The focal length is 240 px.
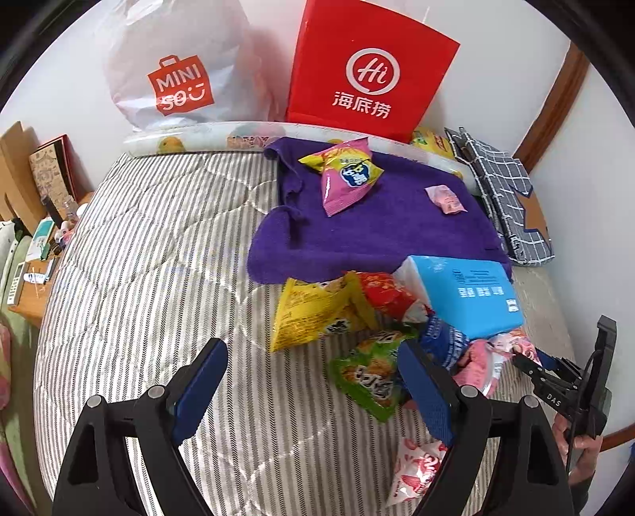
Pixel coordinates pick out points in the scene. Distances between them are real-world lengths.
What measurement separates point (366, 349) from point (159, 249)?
0.734ft

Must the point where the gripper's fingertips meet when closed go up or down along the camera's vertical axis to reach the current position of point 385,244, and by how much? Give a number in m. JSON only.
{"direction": "up", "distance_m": 0.072}

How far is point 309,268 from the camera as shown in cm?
21.4

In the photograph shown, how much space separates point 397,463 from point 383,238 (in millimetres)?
241

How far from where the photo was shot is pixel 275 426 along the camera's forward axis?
16.2 centimetres

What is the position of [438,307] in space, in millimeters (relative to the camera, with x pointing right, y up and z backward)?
(102, -26, -180)

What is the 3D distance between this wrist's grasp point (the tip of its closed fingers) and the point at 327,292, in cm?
4.4

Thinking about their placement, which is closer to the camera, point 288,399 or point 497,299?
point 288,399

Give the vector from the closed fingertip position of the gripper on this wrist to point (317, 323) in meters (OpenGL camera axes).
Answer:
(0.003, 0.000, -0.044)

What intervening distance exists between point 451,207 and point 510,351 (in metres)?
0.237

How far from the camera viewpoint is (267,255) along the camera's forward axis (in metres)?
0.205

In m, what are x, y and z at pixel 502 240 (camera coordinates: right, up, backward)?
(0.344, 0.065, -0.343)

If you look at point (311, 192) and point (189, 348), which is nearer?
point (189, 348)

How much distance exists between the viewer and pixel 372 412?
17.7cm

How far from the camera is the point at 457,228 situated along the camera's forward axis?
331 mm

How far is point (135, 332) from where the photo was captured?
0.172 meters

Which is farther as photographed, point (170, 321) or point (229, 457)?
point (170, 321)

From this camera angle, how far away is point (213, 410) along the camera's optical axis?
0.517ft

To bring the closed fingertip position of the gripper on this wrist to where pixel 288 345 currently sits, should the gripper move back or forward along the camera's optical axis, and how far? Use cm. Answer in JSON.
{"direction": "forward", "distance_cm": 6.0}

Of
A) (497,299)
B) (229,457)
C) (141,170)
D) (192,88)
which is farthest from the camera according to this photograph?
(141,170)

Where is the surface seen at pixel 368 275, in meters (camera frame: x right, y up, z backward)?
(0.041, 0.001, -0.178)

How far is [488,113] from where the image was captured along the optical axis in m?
0.396

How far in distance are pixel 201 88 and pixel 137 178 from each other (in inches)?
6.15

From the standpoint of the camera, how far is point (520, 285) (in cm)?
32.1

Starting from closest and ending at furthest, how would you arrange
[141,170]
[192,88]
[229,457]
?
1. [229,457]
2. [192,88]
3. [141,170]

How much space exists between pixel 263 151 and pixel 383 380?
0.334 metres

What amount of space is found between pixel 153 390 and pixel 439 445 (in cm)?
22.2
